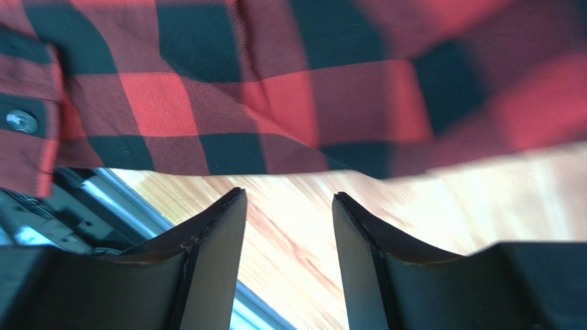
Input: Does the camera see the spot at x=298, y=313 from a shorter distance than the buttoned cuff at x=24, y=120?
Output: Nope.
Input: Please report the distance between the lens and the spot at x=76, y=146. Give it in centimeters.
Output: 20.0 cm or so.
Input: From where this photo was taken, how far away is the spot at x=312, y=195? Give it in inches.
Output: Roughly 7.7 in.
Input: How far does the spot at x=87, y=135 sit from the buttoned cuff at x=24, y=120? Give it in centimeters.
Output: Close to 3.4 cm.
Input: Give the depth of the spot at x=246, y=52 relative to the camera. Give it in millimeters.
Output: The depth is 149 mm.
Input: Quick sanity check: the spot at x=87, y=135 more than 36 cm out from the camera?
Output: Nope.
